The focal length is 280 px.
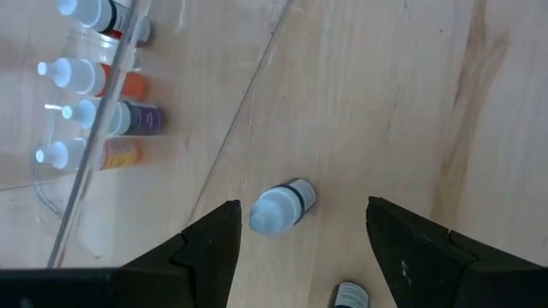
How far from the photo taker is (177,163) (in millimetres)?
165

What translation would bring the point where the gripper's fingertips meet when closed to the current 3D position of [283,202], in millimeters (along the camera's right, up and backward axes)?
(-7, 1, 2)

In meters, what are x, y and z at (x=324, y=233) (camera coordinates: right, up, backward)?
(0.024, -0.038, -0.137)

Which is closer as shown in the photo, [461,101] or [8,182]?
[461,101]

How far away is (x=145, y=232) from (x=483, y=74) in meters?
0.20

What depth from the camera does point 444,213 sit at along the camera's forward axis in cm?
11.7

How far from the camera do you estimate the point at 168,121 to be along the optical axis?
0.17m

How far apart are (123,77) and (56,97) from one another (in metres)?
0.09

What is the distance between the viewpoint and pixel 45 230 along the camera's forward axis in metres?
0.22

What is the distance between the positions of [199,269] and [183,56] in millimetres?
131

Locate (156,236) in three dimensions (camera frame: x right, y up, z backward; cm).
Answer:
(-7.7, -5.1, -17.6)

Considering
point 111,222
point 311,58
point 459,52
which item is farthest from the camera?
point 111,222

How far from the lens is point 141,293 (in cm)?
4.2

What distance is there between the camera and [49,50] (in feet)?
0.66

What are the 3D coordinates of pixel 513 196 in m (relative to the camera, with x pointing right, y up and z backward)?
(0.094, -0.016, -0.108)

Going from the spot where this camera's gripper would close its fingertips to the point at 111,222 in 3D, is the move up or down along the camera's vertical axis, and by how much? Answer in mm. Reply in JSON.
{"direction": "down", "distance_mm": 26}

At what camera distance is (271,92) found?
0.462 feet

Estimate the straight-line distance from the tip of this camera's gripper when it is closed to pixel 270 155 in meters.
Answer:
0.04

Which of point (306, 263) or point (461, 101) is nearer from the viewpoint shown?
point (461, 101)

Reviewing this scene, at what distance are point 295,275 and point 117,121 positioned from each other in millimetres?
119

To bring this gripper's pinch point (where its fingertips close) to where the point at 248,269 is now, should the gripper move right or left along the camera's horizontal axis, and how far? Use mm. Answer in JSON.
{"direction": "left", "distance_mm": 25}

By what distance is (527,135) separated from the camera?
10.5cm

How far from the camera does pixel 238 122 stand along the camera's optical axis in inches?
5.87

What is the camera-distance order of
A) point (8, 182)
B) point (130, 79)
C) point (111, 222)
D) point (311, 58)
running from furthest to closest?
point (8, 182), point (111, 222), point (130, 79), point (311, 58)

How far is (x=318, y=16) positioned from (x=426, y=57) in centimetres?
5.2

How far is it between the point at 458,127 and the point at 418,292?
2.87 inches

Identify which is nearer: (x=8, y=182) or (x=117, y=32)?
(x=117, y=32)
